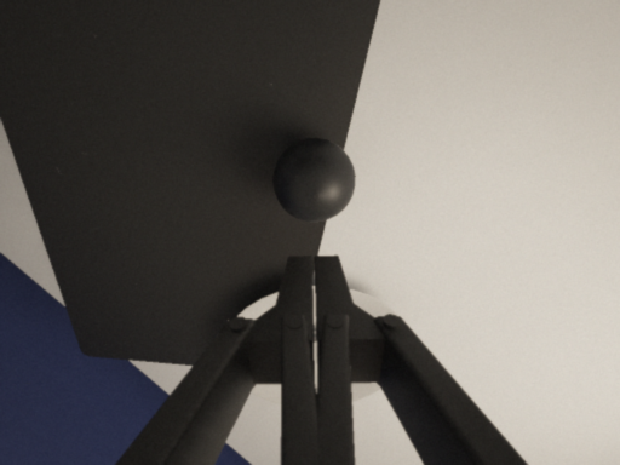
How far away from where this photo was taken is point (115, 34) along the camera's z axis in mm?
184

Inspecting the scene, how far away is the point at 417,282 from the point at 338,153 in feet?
0.627

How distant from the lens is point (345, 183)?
0.603 ft

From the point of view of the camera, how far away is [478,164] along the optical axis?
0.237 meters

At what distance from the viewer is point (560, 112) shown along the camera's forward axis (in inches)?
8.55

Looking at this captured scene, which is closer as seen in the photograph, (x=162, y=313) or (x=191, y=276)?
(x=191, y=276)

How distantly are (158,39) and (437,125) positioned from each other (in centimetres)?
21.9

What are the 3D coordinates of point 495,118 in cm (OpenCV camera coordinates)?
(15.2, -9.3, 21.8)

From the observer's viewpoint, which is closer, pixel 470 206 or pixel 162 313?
pixel 470 206

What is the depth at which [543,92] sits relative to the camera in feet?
0.689

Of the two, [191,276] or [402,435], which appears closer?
[191,276]

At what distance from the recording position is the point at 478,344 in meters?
0.357

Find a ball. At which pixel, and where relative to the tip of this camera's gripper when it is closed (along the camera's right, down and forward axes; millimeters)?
[314, 179], offset (1, -52, 65)

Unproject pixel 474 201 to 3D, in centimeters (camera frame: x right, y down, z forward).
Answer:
(15.6, -2.9, 25.4)

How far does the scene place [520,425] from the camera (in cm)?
46.7

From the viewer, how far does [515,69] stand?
0.662ft

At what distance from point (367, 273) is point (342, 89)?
182mm

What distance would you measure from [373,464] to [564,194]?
0.577m
